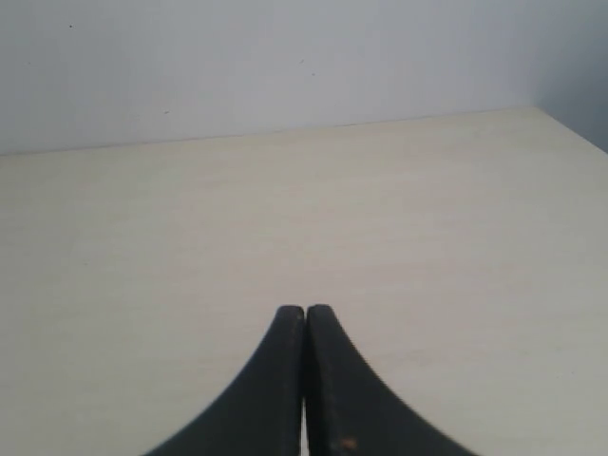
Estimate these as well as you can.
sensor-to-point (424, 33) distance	61 centimetres
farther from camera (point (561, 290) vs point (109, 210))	point (109, 210)
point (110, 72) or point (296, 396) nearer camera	point (296, 396)
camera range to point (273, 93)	65 centimetres
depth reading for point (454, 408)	30 centimetres
